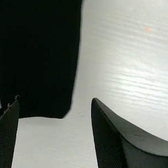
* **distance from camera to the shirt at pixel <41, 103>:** 238 mm.
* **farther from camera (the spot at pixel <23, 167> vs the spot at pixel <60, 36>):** The spot at pixel <23, 167>.
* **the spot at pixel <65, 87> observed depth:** 233 mm.
